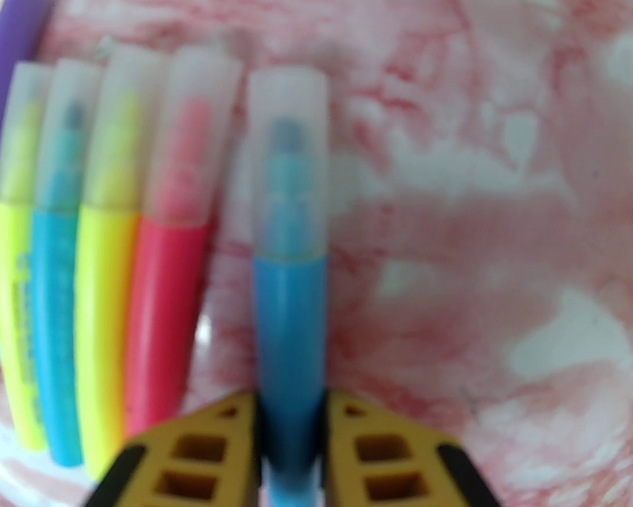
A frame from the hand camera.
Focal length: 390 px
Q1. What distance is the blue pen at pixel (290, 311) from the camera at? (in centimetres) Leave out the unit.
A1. 7.4

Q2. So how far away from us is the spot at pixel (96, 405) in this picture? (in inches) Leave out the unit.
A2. 3.4

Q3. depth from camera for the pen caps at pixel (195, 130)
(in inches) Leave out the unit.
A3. 2.9

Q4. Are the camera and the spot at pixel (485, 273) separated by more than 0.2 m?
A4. no

